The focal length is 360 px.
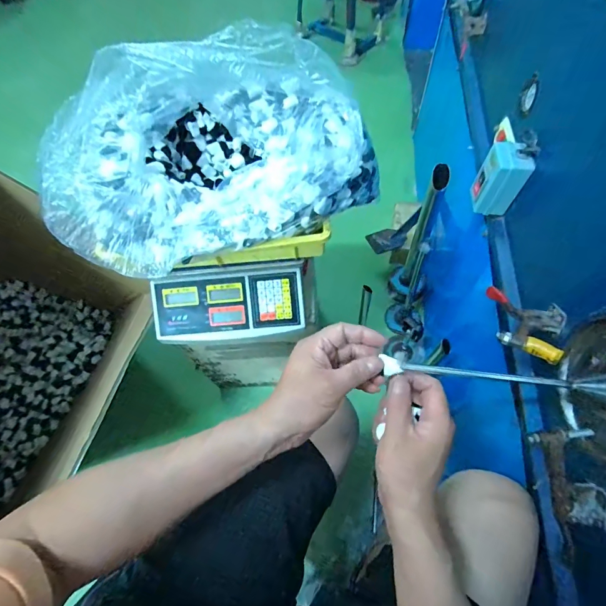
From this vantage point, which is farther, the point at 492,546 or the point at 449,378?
the point at 449,378

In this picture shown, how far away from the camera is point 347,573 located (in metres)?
0.45

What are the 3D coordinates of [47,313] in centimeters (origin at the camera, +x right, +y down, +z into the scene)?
(-69.2, 3.0, 96.3)

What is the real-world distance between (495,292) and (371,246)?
0.63 meters

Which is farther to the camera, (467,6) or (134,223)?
(467,6)

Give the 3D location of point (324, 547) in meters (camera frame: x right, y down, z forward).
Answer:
(0.028, 0.320, 0.464)

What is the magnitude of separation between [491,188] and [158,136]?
504 millimetres

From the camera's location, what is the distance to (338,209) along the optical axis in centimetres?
52.3

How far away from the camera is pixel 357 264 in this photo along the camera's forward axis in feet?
3.65

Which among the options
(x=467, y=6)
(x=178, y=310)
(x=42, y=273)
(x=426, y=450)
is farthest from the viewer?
(x=42, y=273)

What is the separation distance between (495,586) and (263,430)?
26.7 cm

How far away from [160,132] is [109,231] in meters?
0.16

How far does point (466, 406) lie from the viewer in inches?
31.00

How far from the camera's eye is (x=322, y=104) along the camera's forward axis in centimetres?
47.2

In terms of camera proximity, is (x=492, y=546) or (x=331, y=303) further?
(x=331, y=303)

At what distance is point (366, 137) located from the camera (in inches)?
20.11

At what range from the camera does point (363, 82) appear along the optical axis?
1732 millimetres

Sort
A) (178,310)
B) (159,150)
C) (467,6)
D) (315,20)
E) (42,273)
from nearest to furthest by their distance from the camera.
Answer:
(159,150), (178,310), (467,6), (42,273), (315,20)

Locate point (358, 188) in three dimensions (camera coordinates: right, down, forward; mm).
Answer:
(82, -167, 521)

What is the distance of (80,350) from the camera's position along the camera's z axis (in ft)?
2.90

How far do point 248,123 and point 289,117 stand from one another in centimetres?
10.8

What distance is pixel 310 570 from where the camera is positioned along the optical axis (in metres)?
0.45

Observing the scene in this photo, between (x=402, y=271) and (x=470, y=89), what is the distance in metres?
0.47
